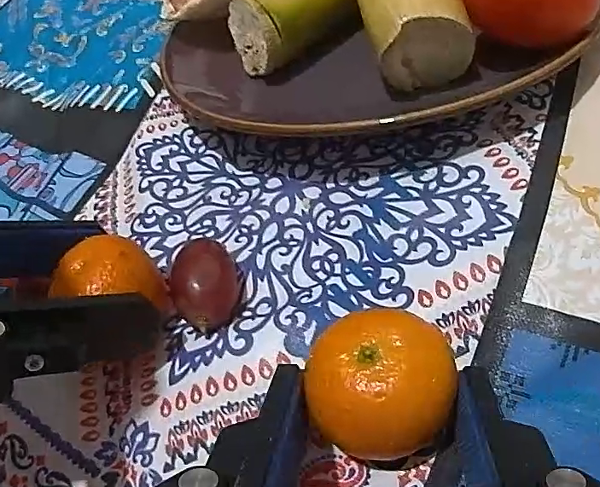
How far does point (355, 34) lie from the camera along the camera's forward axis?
211 mm

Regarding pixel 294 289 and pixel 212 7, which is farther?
pixel 212 7

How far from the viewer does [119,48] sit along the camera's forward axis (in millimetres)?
279

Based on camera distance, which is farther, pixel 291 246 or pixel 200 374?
pixel 291 246

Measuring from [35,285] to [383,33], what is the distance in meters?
0.145

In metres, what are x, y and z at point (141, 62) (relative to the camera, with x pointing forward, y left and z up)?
(0.243, 0.080, 0.089)

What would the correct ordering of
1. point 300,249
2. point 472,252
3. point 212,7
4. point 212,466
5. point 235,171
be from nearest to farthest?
1. point 212,466
2. point 472,252
3. point 300,249
4. point 235,171
5. point 212,7

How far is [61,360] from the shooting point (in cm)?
11.7

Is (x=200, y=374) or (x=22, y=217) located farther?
(x=22, y=217)

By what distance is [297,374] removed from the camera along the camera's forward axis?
11.6 cm

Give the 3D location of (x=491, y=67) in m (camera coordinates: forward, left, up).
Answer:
(0.167, -0.065, 0.062)

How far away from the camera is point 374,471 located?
11.6 centimetres

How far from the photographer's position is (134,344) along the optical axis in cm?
13.9

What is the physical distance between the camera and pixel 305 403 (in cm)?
11.4

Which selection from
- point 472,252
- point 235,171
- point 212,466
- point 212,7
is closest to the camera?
point 212,466

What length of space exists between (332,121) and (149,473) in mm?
123

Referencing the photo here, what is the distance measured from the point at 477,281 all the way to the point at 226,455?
81mm

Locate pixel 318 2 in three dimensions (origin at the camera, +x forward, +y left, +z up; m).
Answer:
(0.195, -0.005, 0.096)

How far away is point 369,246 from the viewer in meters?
0.153

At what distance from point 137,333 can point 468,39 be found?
133mm

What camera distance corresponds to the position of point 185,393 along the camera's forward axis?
0.462 feet

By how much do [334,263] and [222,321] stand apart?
0.037 metres

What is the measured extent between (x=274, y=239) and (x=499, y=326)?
0.245 ft
